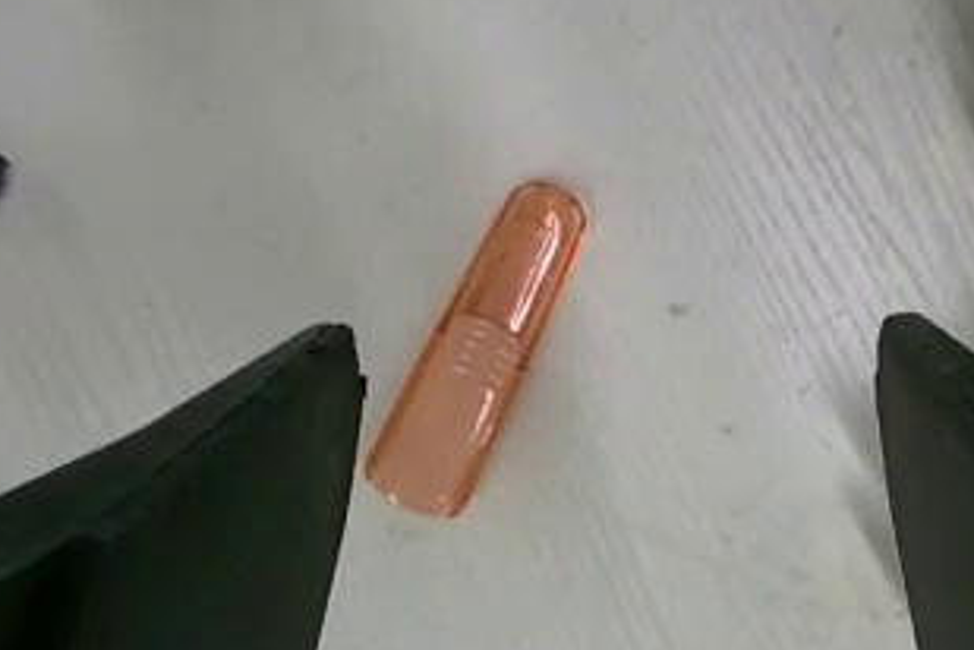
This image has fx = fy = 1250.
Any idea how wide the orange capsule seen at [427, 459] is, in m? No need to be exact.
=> 0.02
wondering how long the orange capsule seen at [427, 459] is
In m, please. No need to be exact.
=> 0.08
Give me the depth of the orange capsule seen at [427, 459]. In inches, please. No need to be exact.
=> 12
